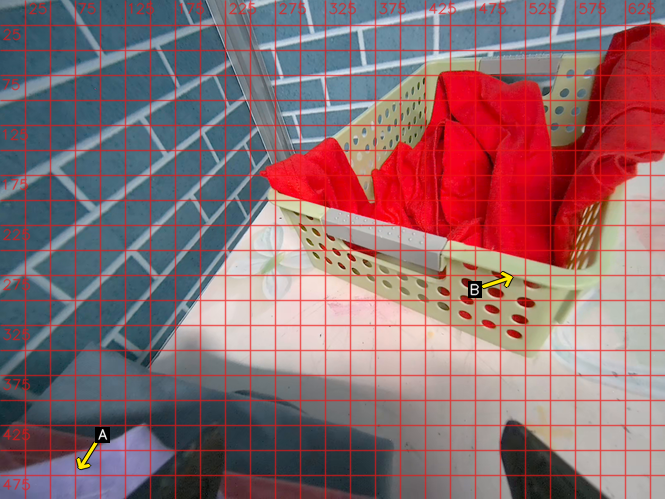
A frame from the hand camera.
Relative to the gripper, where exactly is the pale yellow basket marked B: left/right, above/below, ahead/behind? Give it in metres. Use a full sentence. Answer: To land the fingertips on the pale yellow basket marked B, translate the gripper 0.073 m right, 0.024 m up and 0.055 m forward.
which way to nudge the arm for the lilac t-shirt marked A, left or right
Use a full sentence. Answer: The lilac t-shirt marked A is positioned to the gripper's left.
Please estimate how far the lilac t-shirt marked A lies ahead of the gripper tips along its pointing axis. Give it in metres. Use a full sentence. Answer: To be level with the lilac t-shirt marked A, the gripper must still advance 0.009 m.
